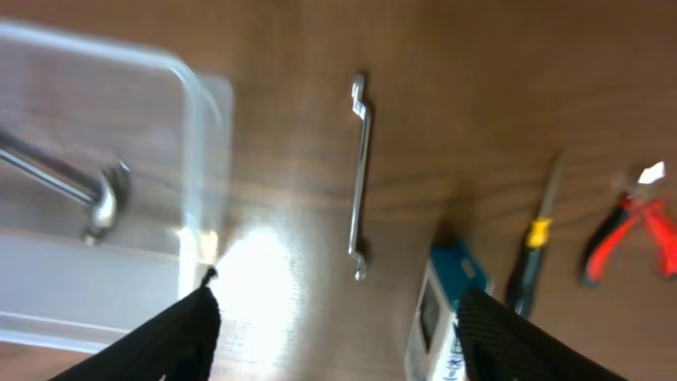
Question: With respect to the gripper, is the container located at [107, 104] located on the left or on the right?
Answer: The lateral correction needed for the container located at [107, 104] is to the left.

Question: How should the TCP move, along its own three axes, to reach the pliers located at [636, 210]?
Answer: The fingertips will meet the pliers located at [636, 210] after a gripper-frame move of 0.244 meters to the right, 0.059 meters down and 0.175 meters forward.

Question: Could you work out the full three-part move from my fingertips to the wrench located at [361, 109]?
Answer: Along the gripper's own axes, the wrench located at [361, 109] is offset from the fingertips by 0.019 meters to the right, 0.017 meters up and 0.195 meters forward.

